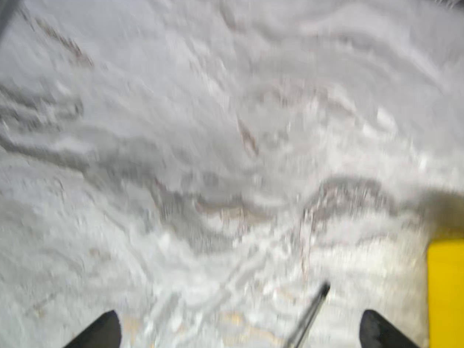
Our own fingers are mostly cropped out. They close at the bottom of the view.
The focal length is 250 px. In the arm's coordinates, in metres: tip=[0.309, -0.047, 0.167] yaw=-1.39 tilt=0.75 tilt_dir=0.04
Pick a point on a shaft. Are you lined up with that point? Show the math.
Shaft: at (303, 330)
Spot straight below the gripper: (220, 291)
Gap right in the picture ≈ 0.084 m
Gap up in the picture ≈ -0.037 m
Picture right, in the arm's axes = (cos(yaw), sin(yaw)) = (cos(-1.39), sin(-1.39)) = (0.180, -0.984)
Picture up, in the arm's axes = (-sin(yaw), cos(yaw)) = (0.984, 0.180)
Move = gap right × picture right + gap up × picture up = 0.084 × (0.180, -0.984) + (-0.037) × (0.984, 0.180) = (-0.021, -0.089) m
Target = tip + move = (0.309, -0.047) + (-0.021, -0.089) = (0.288, -0.136) m
Distance to move = √((-0.021)² + (-0.089)²) = 0.091 m
Lined up (within 0.02 m)? 0.091 ≥ 0.02, so no
